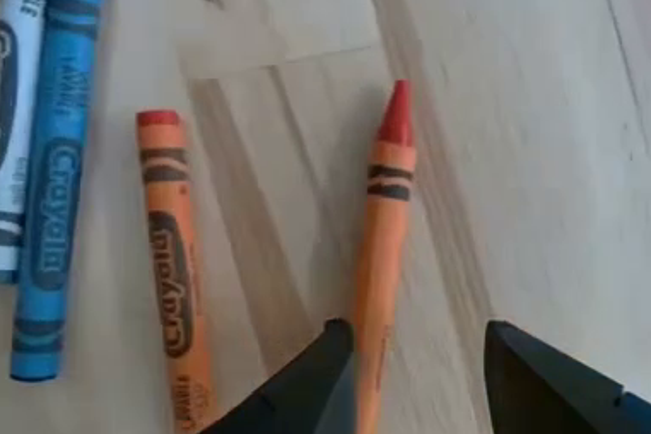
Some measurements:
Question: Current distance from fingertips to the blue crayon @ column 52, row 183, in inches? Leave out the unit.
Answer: 3.1

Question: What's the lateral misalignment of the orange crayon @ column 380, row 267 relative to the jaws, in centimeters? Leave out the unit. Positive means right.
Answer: -1.0

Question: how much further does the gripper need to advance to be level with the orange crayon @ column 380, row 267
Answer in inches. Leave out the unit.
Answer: 0.5

